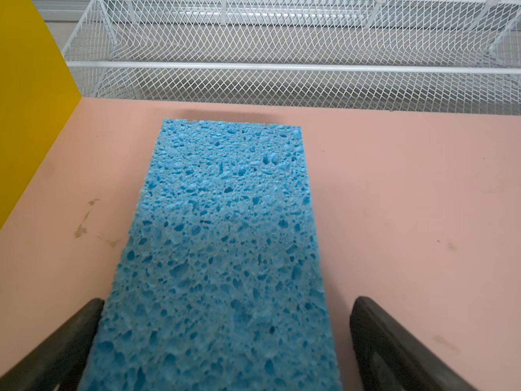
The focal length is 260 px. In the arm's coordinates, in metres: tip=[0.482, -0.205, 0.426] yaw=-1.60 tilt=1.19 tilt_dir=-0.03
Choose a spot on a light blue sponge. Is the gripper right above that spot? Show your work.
Light blue sponge: at (213, 337)
Where the gripper would land: (228, 318)
Offset right in the image: about -0.005 m
Offset up in the image: about -0.007 m
Image right, in the arm's axes = (cos(yaw), sin(yaw)) = (cos(-1.60), sin(-1.60)) = (-0.029, -1.000)
Image up, in the arm's axes = (-sin(yaw), cos(yaw)) = (1.000, -0.029)
Move = offset right * image right + offset up * image up = -0.005 * (-0.029, -1.000) + (-0.007) * (1.000, -0.029) = (-0.007, 0.005) m
Target = tip + move = (0.482, -0.205) + (-0.007, 0.005) = (0.475, -0.200) m
Distance to move = sqrt((-0.007)^2 + 0.005^2) = 0.009 m
Lined up (within 0.02 m)? 0.009 < 0.02, so yes
